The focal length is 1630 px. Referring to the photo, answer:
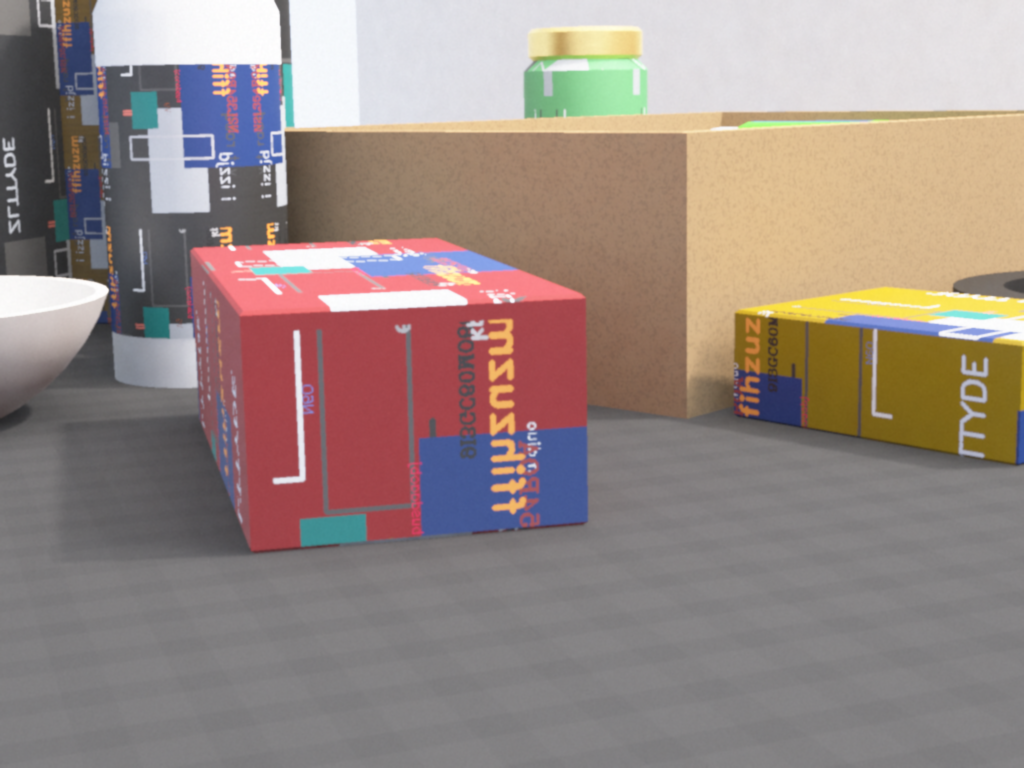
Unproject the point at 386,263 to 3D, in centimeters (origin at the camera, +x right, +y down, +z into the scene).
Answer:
(-3.0, -2.8, 38.4)

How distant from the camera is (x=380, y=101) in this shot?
5.656 meters

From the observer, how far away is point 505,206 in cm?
46.5

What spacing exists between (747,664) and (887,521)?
90 millimetres

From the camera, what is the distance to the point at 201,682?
0.244 meters

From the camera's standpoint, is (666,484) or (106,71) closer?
(666,484)

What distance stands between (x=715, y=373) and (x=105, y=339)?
0.255 m

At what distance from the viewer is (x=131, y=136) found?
48.1 cm

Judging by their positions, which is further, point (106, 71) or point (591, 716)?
point (106, 71)

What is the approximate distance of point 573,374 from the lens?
32.2 centimetres

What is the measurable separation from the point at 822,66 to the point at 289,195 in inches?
144.51

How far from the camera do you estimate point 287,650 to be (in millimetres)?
258

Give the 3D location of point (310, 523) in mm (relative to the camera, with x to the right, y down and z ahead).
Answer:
(-39, 27, 313)

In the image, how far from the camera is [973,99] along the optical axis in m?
3.680

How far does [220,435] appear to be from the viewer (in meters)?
0.369

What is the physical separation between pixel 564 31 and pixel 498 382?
47.7 centimetres

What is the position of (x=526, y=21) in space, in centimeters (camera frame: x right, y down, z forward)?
(4.4, -110.1, 494.8)

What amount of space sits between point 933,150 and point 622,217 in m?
0.135

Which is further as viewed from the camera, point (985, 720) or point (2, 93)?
point (2, 93)

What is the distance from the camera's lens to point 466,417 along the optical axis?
12.51 inches

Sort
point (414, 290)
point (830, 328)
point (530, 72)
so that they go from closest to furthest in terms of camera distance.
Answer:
1. point (414, 290)
2. point (830, 328)
3. point (530, 72)

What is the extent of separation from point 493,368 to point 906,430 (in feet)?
0.409

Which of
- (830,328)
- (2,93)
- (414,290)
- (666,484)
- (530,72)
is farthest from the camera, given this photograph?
(530,72)
